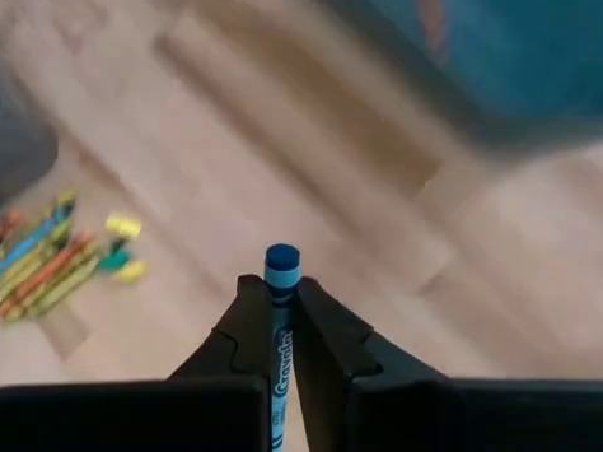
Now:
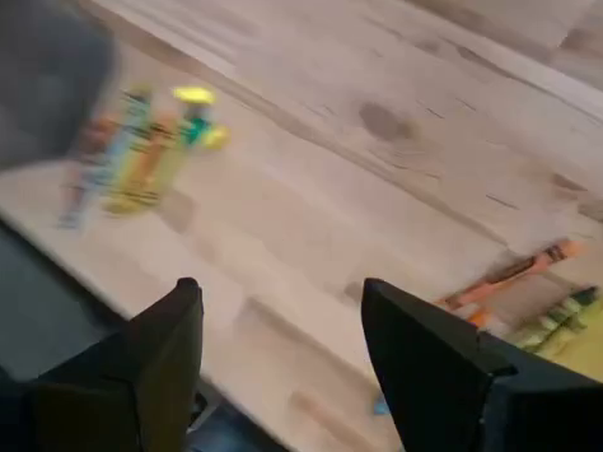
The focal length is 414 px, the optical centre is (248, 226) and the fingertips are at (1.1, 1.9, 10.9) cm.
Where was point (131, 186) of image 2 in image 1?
[19, 292]
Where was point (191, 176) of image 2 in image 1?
[92, 301]
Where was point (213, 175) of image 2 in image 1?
[116, 307]
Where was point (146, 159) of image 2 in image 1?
[47, 269]
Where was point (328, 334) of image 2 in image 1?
out of view
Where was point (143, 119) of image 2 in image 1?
[59, 229]
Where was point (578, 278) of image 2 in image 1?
out of view
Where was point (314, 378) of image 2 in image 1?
out of view
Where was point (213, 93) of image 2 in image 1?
[140, 229]
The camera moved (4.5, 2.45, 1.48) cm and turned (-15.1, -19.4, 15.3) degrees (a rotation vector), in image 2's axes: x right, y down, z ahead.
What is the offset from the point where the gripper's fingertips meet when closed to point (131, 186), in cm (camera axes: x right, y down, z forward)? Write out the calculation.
Same point in image 1: (19, 292)
Lens distortion: small
With the camera's turn undone = (19, 292) rotated by (15.1, 19.4, -15.3) degrees = (188, 215)
Parallax in x = 188 - 131 = 57 px
Pixels from centre = 188 - 248 = -60 px
Depth = (focal length · move right - pixels from centre · move ahead) / parallax = (414 · 4.5 - (-60) · 1.48) / 57 = (1863 - (-88.8)) / 57 = 1951.8 / 57 = 34.2 cm
Right of the camera = (x - centre x) · depth / focal length = (131 - 248) · 34.2 / 414 = -9.7 cm
Down from the camera = (y - centre y) · depth / focal length = (186 - 226) · 34.2 / 414 = -3.3 cm
Offset = (right, down, depth) - fingertips = (-9.7, -3.3, 34.2) - (1.1, 1.9, 10.9) = (-10.8, -5.2, 23.3) cm
Between the fingers? no
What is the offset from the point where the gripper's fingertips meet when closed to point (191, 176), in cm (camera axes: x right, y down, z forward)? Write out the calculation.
Same point in image 1: (92, 301)
Lens distortion: small
With the camera's turn undone = (92, 301) rotated by (15.1, 19.4, -15.3) degrees = (249, 208)
Parallax in x = 249 - 191 = 58 px
Pixels from centre = 249 - 248 = 1 px
Depth = (focal length · move right - pixels from centre · move ahead) / parallax = (414 · 4.5 - 1 · 1.48) / 58 = (1863 - 1.48) / 58 = 1861.52 / 58 = 32.1 cm
Right of the camera = (x - centre x) · depth / focal length = (191 - 248) · 32.1 / 414 = -4.4 cm
Down from the camera = (y - centre y) · depth / focal length = (176 - 226) · 32.1 / 414 = -3.9 cm
Offset = (right, down, depth) - fingertips = (-4.4, -3.9, 32.1) - (1.1, 1.9, 10.9) = (-5.5, -5.8, 21.2) cm
Between the fingers? no
